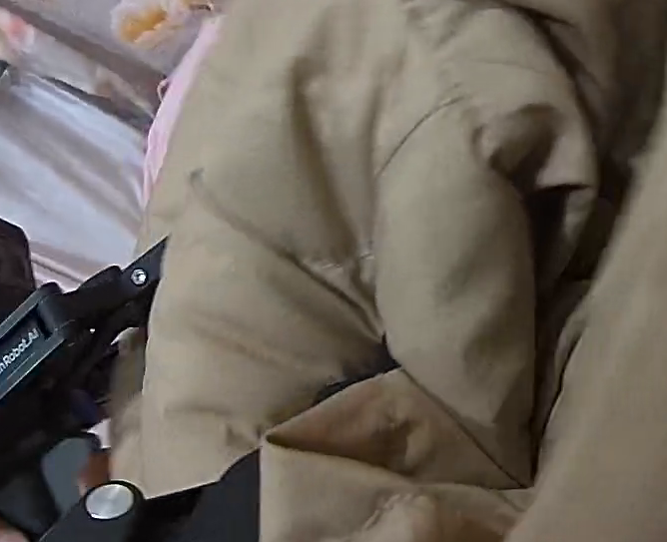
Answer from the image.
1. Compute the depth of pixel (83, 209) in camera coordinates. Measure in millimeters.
Maybe 983 millimeters.
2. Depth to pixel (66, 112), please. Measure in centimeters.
Roughly 99.7 centimeters from the viewpoint.
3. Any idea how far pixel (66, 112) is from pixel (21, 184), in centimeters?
Best guess: 15.4 centimeters.
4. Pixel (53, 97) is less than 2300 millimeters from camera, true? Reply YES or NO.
YES
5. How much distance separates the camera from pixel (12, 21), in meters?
Maybe 0.886 meters.
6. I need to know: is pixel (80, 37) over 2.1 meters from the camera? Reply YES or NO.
NO
